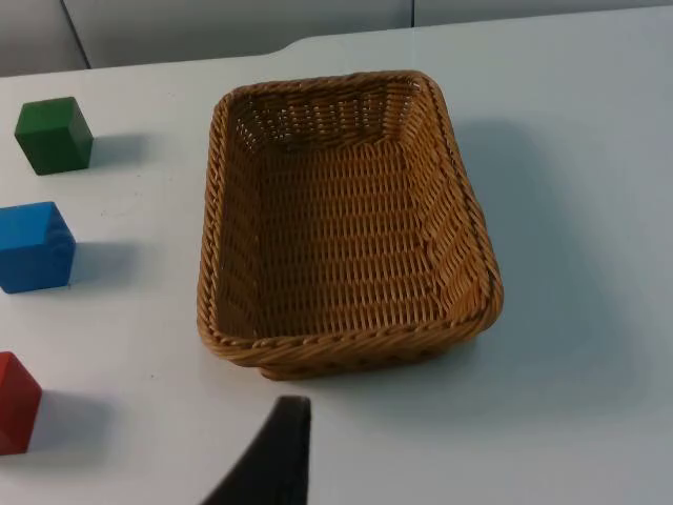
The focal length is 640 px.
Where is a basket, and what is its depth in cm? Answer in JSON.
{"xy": [347, 342], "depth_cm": 39.5}
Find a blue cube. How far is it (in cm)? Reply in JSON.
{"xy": [34, 246], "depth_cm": 49.1}
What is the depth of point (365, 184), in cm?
57.3
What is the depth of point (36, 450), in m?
0.434
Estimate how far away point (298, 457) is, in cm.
9.2
